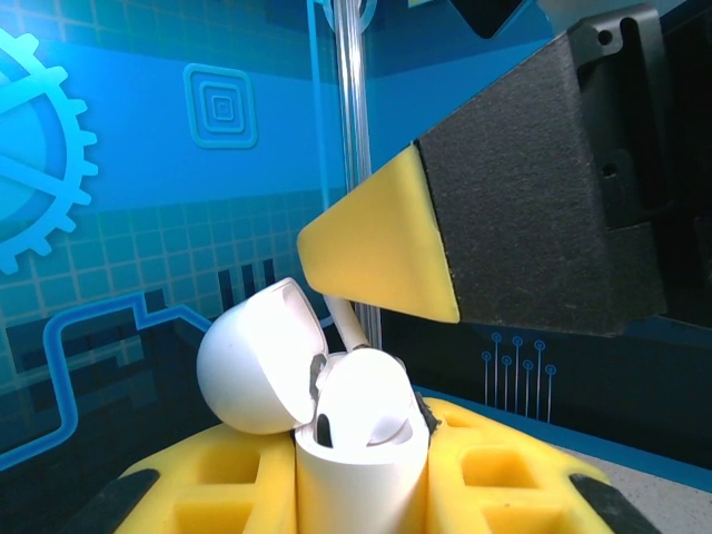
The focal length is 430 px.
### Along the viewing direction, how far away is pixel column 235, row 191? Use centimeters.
66.7

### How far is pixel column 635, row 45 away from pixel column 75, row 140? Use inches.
22.4

